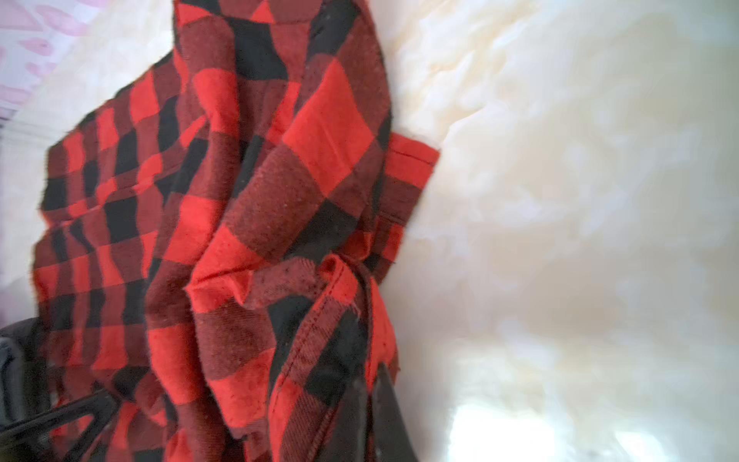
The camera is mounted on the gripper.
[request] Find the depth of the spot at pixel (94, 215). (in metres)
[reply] 0.276 m
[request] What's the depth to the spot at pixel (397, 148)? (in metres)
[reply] 0.144 m
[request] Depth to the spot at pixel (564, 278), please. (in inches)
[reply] 4.5 in
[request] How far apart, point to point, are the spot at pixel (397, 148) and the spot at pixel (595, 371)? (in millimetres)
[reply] 131 mm
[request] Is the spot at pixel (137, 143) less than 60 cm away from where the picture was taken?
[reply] yep
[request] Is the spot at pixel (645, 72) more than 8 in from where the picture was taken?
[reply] nope
